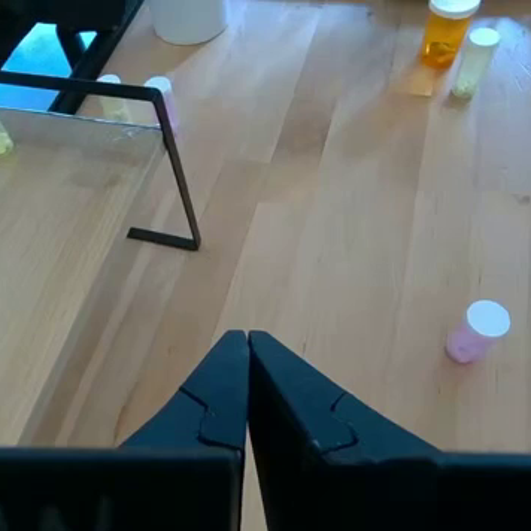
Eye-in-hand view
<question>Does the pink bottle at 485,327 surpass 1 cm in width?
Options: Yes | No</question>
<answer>Yes</answer>
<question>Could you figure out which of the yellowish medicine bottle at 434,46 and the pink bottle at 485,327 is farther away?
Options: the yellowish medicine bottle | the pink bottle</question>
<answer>the yellowish medicine bottle</answer>
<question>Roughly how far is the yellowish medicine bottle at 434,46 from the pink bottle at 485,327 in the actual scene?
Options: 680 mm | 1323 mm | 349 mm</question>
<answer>349 mm</answer>
